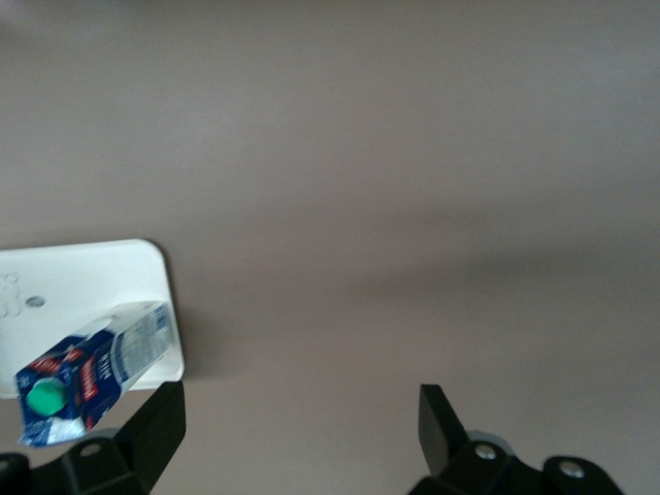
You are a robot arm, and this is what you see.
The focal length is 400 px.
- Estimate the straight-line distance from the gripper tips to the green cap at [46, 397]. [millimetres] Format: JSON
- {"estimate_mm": 338}
